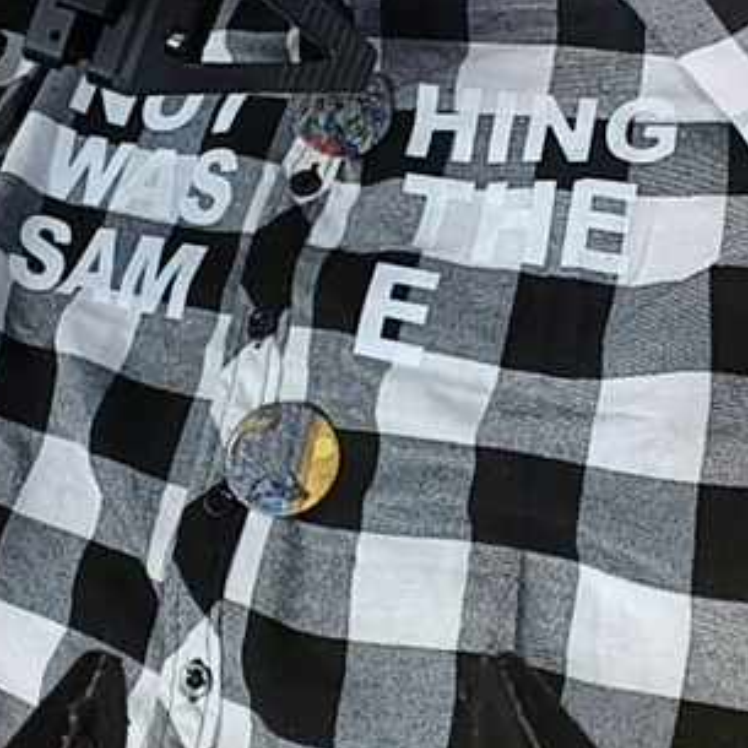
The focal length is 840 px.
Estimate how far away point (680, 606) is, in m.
0.227
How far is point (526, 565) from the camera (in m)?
0.250
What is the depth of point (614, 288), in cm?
27.9
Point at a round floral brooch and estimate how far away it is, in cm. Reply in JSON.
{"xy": [339, 118], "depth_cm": 35.7}
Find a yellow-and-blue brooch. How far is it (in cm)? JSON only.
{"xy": [283, 457], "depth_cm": 30.5}
